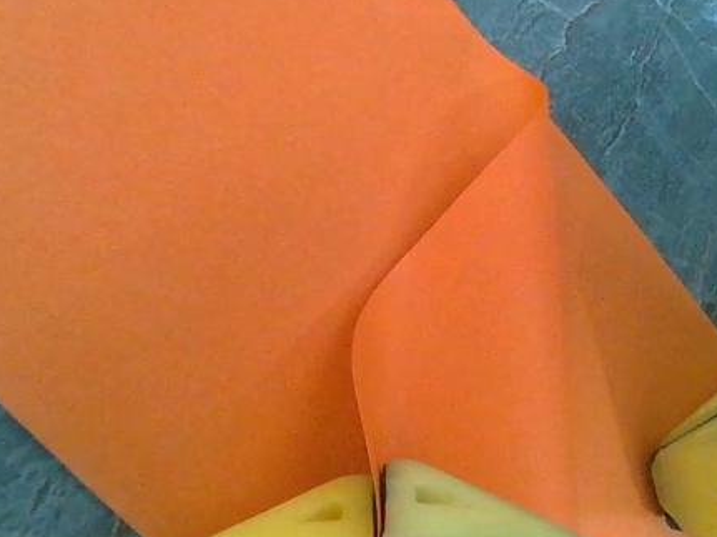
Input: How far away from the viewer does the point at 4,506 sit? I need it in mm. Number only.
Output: 80
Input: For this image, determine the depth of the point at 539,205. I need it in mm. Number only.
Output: 114
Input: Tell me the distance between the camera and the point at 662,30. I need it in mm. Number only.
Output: 133
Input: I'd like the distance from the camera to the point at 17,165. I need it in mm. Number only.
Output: 86
